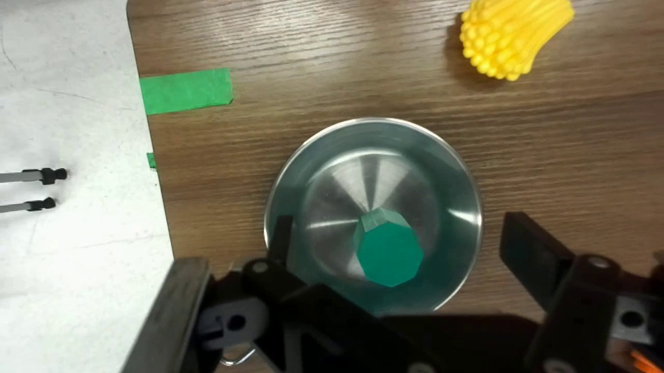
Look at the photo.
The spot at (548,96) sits 25.3 cm from the camera.
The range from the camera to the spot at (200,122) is 25.8 cm.
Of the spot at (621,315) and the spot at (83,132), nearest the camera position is the spot at (621,315).
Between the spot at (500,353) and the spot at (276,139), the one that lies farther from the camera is the spot at (276,139).
